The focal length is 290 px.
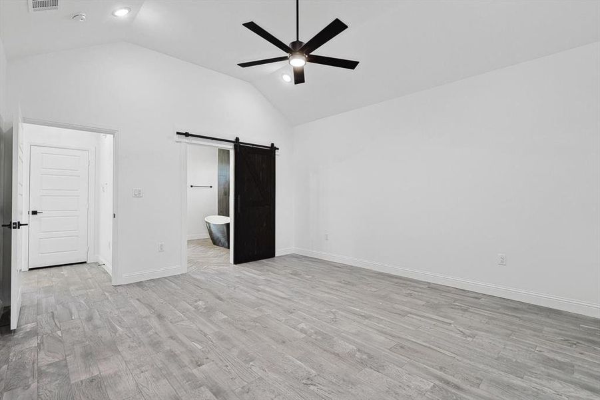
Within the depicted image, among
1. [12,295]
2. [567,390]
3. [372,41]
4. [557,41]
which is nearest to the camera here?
[567,390]

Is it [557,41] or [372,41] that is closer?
[557,41]

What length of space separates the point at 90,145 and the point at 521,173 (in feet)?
22.2

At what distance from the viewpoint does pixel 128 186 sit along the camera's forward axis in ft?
13.3

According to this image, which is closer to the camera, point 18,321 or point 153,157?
point 18,321

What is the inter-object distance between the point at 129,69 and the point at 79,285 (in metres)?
3.04

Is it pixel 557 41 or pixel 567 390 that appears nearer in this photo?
pixel 567 390

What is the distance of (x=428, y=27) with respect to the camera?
338cm

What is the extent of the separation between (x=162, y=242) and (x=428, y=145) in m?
4.12

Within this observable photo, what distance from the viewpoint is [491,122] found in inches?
141

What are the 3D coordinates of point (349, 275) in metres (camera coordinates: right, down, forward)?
(0.76, 1.15, 4.50)

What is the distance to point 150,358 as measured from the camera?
7.02 ft

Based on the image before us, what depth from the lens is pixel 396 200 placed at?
453 centimetres

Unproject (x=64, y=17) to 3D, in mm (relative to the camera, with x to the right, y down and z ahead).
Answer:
(-2206, -1709, 2752)

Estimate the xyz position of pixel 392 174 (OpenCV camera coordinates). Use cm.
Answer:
(145, -40, 459)

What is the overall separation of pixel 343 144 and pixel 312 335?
362 centimetres

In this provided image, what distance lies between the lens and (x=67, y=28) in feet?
9.84

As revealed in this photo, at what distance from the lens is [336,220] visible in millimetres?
5426

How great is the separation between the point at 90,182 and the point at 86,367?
439cm

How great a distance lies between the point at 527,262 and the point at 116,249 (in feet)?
16.7

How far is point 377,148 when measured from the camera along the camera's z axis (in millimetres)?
4801

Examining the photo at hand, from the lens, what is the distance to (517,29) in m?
3.05

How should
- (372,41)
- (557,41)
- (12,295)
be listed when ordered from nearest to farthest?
(12,295)
(557,41)
(372,41)
